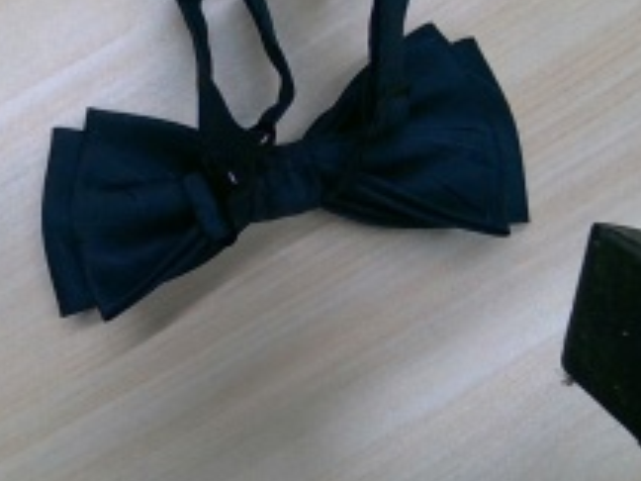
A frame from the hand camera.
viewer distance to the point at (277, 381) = 6.2 inches
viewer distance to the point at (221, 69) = 6.6 inches
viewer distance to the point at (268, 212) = 5.9 inches
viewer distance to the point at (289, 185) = 5.8 inches
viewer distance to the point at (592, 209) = 6.8 inches
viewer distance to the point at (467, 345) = 6.5 inches
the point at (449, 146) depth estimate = 6.3 inches
